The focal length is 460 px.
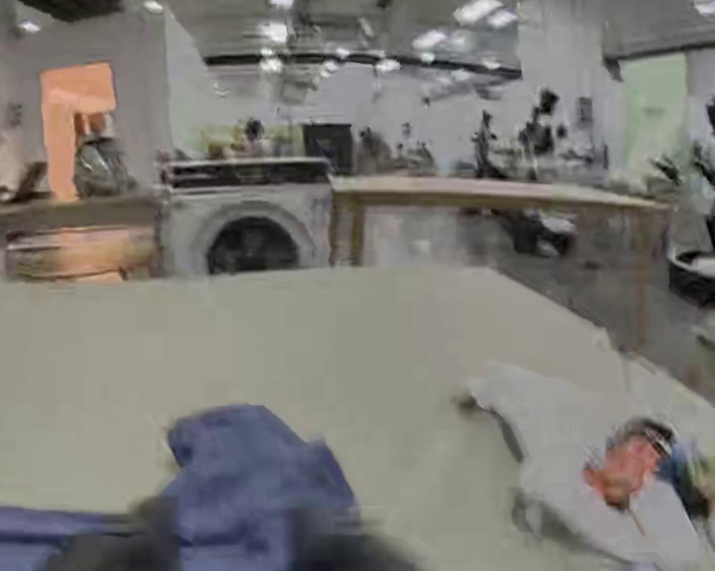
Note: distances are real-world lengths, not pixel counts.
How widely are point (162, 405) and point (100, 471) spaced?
0.142m

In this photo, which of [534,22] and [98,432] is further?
[534,22]

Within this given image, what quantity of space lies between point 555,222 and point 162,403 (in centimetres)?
446.4

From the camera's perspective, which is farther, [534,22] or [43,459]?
[534,22]

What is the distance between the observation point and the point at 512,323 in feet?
2.882

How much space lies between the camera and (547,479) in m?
0.386

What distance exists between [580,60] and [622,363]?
6910 mm

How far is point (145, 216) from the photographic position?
164.9 cm

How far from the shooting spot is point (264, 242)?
67.16 inches

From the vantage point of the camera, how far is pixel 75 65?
5300 mm

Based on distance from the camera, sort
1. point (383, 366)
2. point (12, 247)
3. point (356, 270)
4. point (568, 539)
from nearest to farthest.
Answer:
point (568, 539)
point (383, 366)
point (356, 270)
point (12, 247)

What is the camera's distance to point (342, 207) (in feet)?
5.843

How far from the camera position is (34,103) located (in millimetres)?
5207

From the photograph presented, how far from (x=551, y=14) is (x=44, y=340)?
7.358 meters

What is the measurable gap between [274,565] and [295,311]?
607 millimetres

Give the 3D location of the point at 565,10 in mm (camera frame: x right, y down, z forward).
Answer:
(3321, -3948, 5752)

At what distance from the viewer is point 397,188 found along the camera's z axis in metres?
1.778

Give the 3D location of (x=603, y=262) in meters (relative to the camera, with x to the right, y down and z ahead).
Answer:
(2.503, -0.240, 4.322)

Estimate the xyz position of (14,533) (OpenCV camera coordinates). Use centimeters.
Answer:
(-29.2, 22.8, 28.8)

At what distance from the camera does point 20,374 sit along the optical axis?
1.803ft

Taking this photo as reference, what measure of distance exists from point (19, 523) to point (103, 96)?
686.8 centimetres

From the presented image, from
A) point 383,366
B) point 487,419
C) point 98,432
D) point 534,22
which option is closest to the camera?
point 98,432

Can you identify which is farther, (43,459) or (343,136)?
(343,136)
